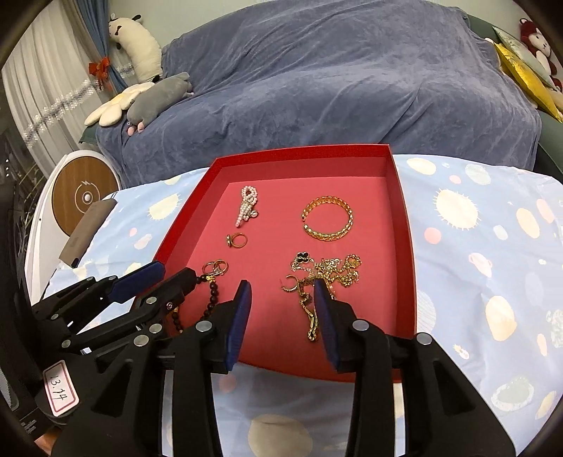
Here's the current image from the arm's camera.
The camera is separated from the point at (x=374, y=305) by 6.5 inches.
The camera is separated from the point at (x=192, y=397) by 1.7 inches.
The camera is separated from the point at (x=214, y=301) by 8.0 inches.
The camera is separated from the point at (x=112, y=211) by 16.2 inches.
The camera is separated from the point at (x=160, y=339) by 2.8 inches.
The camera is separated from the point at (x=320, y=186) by 10.8 inches.
